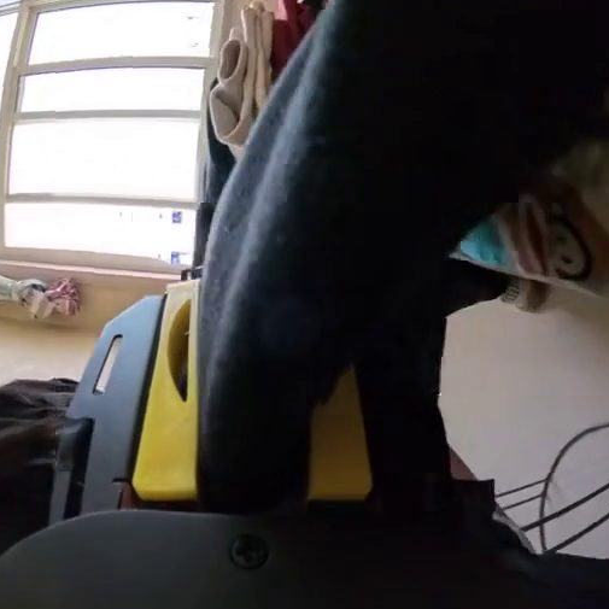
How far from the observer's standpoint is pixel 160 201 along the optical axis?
1940 millimetres

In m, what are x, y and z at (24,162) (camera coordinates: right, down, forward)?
(-1.916, -0.999, 1.707)

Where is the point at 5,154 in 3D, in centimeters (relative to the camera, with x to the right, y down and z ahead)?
(-208.1, -106.9, 164.4)

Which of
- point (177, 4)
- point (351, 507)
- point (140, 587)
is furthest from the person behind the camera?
point (177, 4)

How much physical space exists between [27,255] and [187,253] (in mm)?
1203

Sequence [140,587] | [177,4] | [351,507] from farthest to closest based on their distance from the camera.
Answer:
1. [177,4]
2. [351,507]
3. [140,587]

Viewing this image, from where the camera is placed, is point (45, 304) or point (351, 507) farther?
point (45, 304)

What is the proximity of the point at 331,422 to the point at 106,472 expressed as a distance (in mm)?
49

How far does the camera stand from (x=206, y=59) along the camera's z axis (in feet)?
5.762

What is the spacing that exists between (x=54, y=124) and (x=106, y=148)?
0.465 meters

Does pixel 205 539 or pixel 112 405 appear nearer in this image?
pixel 205 539

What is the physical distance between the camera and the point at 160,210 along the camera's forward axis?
1.961m

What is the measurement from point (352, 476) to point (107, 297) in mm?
2220

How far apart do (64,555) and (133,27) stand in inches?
106.13

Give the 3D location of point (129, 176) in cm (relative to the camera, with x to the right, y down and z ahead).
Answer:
(-110.3, -82.4, 188.6)

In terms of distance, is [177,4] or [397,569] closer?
[397,569]

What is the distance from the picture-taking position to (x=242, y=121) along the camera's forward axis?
0.629m

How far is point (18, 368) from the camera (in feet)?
4.502

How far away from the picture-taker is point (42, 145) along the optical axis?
1.708m

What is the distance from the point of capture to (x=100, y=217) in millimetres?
1908

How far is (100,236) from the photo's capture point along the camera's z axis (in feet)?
6.354

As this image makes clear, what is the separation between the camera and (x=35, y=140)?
5.533ft

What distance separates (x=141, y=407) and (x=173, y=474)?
1.9 centimetres
